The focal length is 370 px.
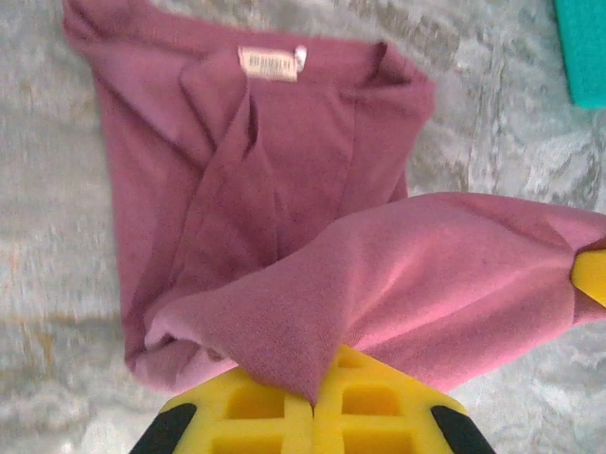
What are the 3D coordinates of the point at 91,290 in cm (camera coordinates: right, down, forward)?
(-11.3, 3.3, 19.2)

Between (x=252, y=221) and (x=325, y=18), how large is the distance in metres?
0.161

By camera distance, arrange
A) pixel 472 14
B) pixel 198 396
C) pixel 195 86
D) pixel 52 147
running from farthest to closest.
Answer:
pixel 472 14 > pixel 195 86 > pixel 52 147 > pixel 198 396

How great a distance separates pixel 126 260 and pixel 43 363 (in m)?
0.062

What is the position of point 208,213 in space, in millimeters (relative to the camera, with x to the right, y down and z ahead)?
(-59, -9, 221)

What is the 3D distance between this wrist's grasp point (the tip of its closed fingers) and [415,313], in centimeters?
4.3

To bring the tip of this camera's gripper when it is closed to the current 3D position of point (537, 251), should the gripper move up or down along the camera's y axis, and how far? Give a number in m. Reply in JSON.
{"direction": "up", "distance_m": 0.026}

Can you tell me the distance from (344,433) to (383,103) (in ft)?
0.858

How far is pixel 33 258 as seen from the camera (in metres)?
0.181

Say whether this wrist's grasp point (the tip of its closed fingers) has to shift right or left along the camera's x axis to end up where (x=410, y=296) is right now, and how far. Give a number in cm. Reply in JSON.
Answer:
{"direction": "right", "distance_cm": 3.2}

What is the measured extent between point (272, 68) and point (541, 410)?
0.418 m

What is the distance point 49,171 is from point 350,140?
18.8cm

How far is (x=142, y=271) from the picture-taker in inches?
7.97

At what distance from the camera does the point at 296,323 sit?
0.083 m

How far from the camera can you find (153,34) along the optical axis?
0.694 ft

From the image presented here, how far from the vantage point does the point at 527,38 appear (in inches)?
15.42

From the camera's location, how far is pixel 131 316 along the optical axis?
19.8 cm

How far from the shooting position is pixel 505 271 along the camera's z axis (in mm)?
138

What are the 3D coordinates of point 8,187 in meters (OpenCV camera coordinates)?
(-0.144, -0.019, 0.178)

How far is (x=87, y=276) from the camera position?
0.192m

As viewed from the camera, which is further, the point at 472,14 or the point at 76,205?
the point at 472,14

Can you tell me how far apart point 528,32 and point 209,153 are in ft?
1.243

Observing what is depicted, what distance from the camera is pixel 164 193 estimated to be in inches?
8.28

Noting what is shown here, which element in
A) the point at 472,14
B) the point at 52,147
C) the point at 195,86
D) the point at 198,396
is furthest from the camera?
the point at 472,14

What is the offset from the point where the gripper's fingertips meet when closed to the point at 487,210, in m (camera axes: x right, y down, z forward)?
(0.076, -0.042, 0.067)

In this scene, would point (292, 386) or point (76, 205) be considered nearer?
point (292, 386)

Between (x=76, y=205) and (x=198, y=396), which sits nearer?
(x=198, y=396)
